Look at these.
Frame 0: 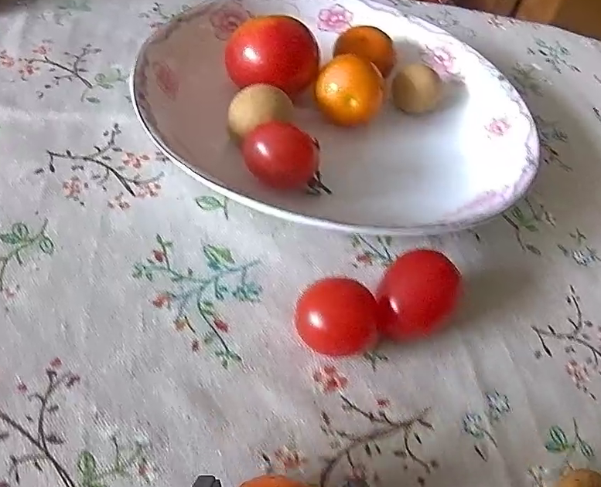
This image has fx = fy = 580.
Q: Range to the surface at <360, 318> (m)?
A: 0.196 m
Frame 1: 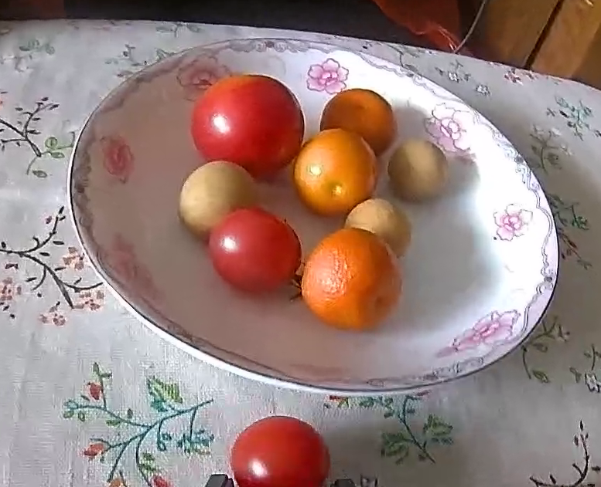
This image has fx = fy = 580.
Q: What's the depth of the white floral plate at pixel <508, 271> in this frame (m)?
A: 0.214 m
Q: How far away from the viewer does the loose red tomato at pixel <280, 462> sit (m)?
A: 0.142 m
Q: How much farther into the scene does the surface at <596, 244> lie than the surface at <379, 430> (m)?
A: 0.083 m
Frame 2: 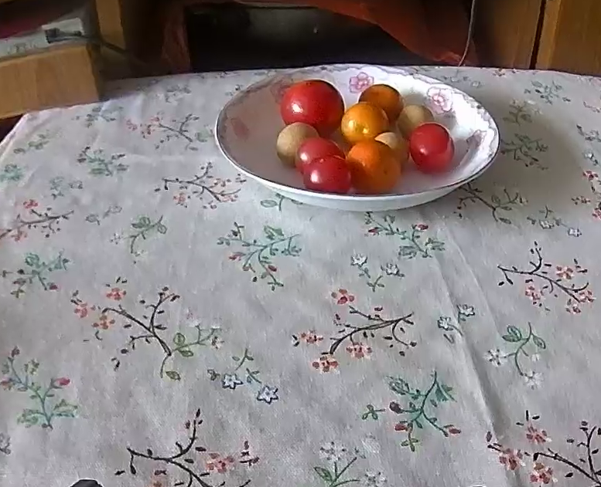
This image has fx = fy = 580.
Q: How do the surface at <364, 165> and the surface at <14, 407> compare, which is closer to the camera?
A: the surface at <14, 407>
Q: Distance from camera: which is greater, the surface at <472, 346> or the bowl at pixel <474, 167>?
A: the bowl at pixel <474, 167>
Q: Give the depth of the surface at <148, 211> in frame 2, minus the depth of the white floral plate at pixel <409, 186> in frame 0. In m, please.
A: 0.099 m
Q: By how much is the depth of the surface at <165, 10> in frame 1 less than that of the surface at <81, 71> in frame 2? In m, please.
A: 0.097 m
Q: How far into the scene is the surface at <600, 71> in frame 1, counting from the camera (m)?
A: 0.370 m
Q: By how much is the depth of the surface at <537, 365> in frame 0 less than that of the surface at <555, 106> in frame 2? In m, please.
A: 0.243 m
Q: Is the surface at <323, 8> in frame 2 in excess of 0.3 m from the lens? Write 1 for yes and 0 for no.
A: 1
